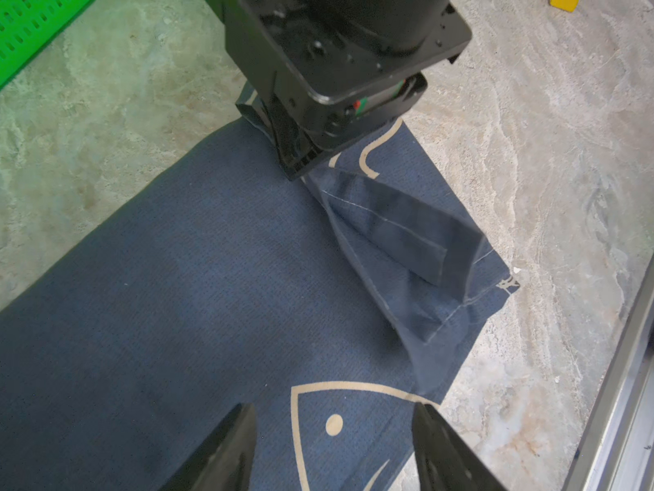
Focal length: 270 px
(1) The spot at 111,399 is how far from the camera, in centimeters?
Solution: 15.8 cm
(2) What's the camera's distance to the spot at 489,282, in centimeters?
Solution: 19.7 cm
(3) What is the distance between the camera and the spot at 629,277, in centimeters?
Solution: 22.6 cm
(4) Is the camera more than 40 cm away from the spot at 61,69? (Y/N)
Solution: N
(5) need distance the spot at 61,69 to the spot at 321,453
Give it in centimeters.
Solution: 29.4 cm
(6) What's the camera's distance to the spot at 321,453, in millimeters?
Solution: 164 mm
